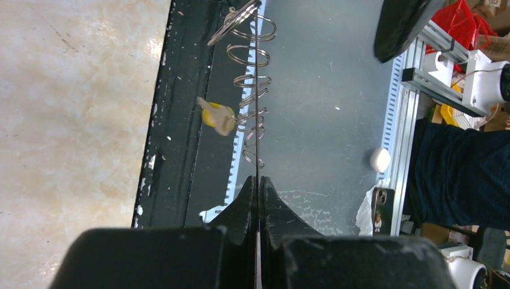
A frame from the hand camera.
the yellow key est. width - 3.2 centimetres
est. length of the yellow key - 4.8 centimetres
